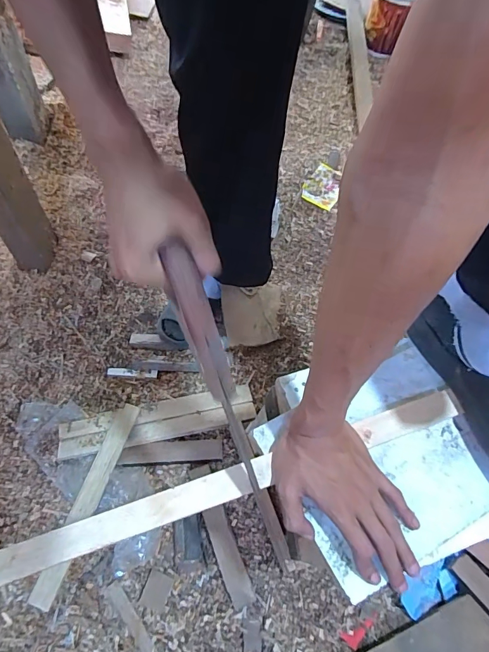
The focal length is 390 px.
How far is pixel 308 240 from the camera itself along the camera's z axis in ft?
3.387

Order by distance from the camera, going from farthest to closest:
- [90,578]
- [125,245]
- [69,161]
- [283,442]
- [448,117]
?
1. [69,161]
2. [90,578]
3. [283,442]
4. [125,245]
5. [448,117]

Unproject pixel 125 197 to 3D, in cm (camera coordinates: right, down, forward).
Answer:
(-8.0, -8.5, 25.9)

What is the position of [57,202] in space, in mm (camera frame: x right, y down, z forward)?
(-492, -319, 1003)

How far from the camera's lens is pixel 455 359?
0.425 meters

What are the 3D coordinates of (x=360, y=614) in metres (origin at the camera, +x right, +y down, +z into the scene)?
(0.182, 0.459, 0.598)

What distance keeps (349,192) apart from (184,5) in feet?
1.373

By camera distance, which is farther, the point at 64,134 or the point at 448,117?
the point at 64,134

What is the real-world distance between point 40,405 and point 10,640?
1.258 feet

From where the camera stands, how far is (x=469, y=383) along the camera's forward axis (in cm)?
41.5

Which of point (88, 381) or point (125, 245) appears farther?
point (88, 381)

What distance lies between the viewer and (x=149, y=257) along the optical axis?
0.266 metres

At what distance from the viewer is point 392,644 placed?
0.585 metres

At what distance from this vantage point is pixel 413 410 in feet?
1.398

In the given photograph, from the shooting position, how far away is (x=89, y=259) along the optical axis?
0.908m

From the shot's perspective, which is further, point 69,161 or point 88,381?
point 69,161

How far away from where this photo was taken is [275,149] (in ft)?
1.951

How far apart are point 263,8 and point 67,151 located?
0.854 metres

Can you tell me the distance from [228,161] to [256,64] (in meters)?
0.114

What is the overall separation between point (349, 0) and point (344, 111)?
53.5 centimetres

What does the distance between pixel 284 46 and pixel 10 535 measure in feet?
2.710

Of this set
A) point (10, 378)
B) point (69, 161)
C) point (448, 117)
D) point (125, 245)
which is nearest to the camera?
point (448, 117)

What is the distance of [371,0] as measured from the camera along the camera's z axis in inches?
59.18
